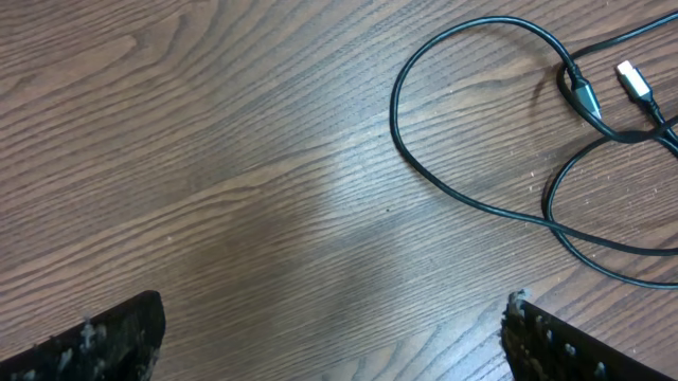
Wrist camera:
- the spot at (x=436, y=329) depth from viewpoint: 260 millimeters
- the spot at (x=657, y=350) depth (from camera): 267 millimeters
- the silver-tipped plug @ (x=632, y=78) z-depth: 251 millimeters
